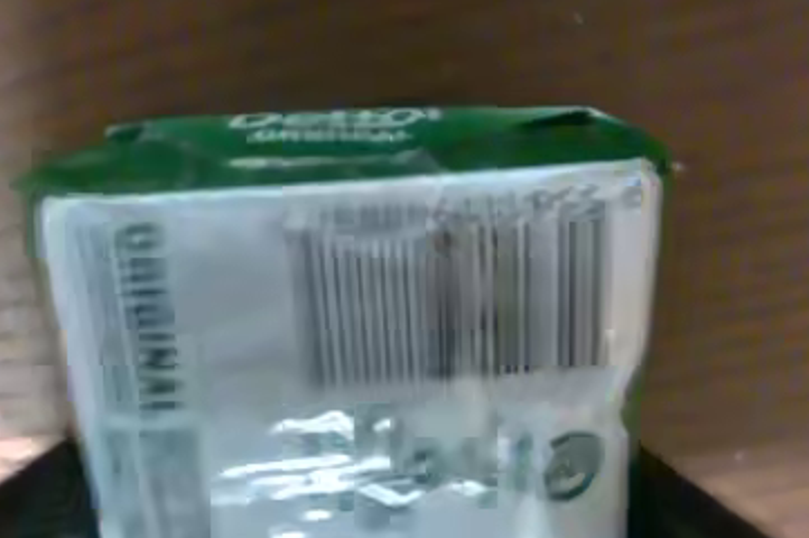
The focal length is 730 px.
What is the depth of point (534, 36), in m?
0.080
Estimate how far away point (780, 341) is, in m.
0.092
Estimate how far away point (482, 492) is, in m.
0.067
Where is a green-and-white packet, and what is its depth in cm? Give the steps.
Location: (355, 344)
Edges: (66, 369), (639, 369)
Size in pixels = 639 − 66 = 573 px
Physical size ≈ 5.0 cm
Depth = focal length × physical size / size in pixels = 730 × 5.0 / 573 = 6.4 cm
